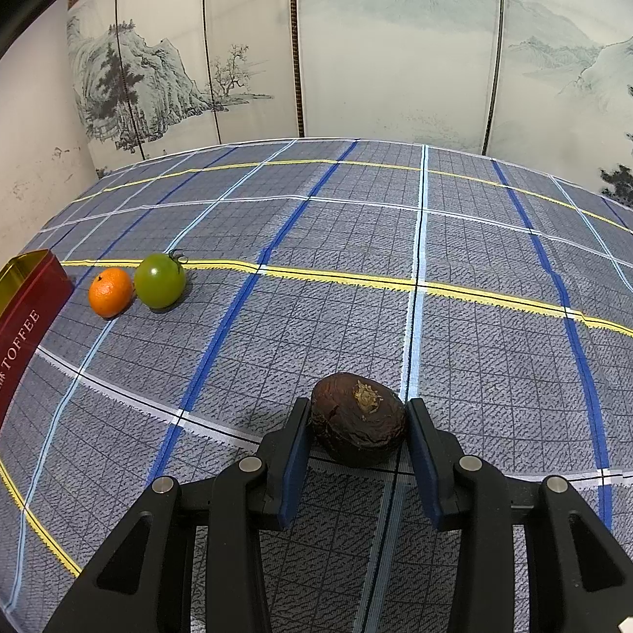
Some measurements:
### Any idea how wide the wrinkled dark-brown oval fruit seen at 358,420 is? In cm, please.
For the wrinkled dark-brown oval fruit seen at 358,420, the width is 3.4 centimetres.

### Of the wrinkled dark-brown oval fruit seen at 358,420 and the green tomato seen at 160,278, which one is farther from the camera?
Between the wrinkled dark-brown oval fruit seen at 358,420 and the green tomato seen at 160,278, the one that lies farther from the camera is the green tomato.

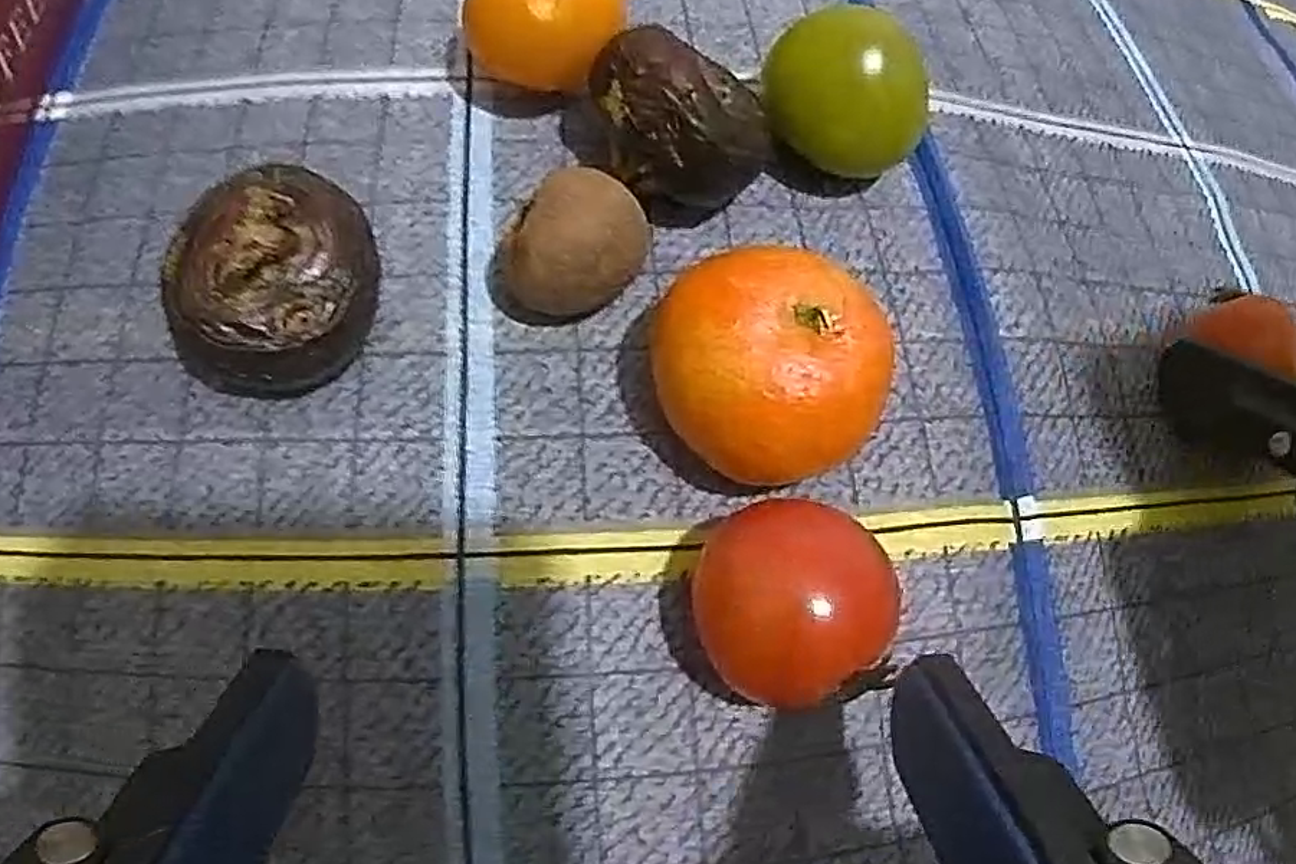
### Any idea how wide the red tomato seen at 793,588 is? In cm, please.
For the red tomato seen at 793,588, the width is 3.0 centimetres.

